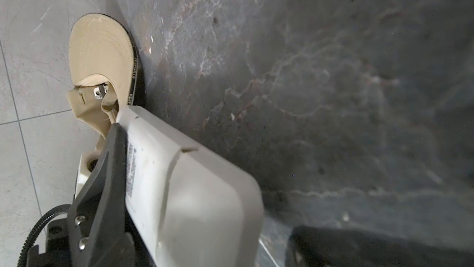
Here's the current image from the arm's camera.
**What depth does the camera see the detached white back cover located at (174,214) at? [millimetres] Leave out the unit.**
95

**Find the gripper displacement, left-right and up-down in the camera view, that aligns it with the detached white back cover. [millimetres]**
13 to the left, then 10 up

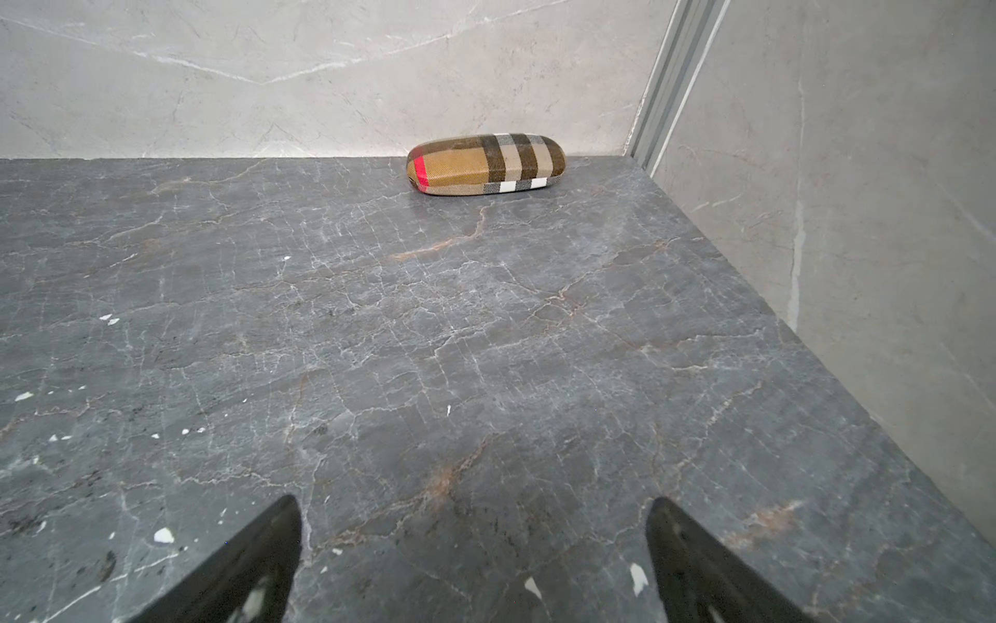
**What depth does the camera see the plaid case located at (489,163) at? [millimetres] Leave out the unit.**
333

**Find the gripper displacement, left-right and up-down in the camera view, that aligns it with the plaid case. [millimetres]**
16 to the right, then 57 up

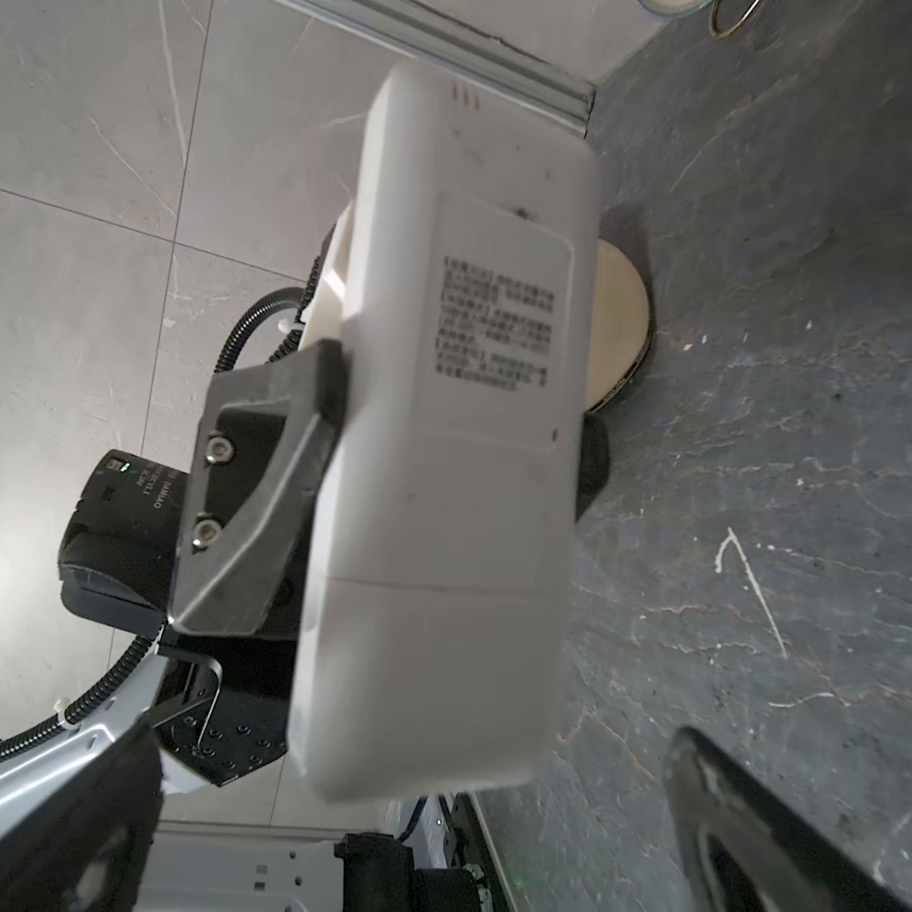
**What depth does the camera see the detached white back cover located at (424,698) at? [millimetres] Leave out the unit.**
89

**Find the gripper displacement, left-right and up-down in the camera view, that aligns it with the detached white back cover. [millimetres]**
2 to the right, then 12 up

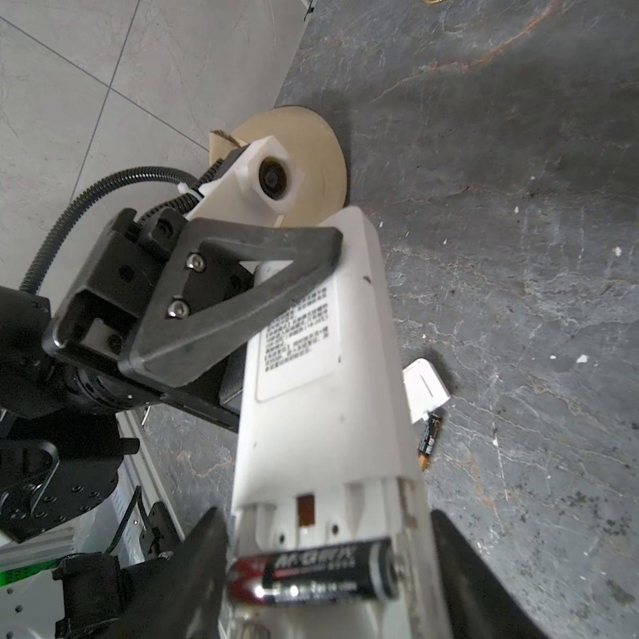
**What depth does the camera see the battery located at (345,571) at? [millimetres] Leave out the unit.**
74

